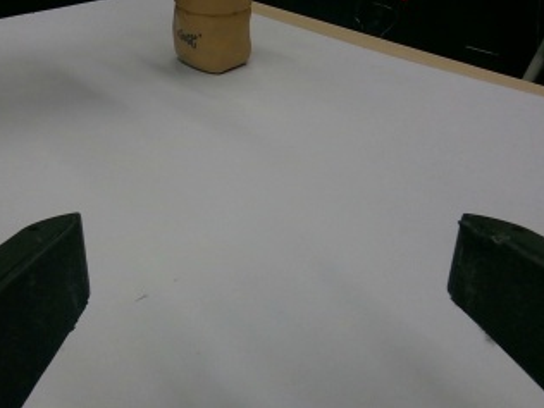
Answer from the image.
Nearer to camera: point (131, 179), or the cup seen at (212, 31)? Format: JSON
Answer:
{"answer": "point (131, 179)"}
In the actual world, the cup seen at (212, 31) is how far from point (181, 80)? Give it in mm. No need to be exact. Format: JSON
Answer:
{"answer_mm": 55}
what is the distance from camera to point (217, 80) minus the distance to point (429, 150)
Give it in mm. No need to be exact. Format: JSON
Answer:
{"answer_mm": 78}
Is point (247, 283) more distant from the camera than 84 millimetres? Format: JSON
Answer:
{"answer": true}
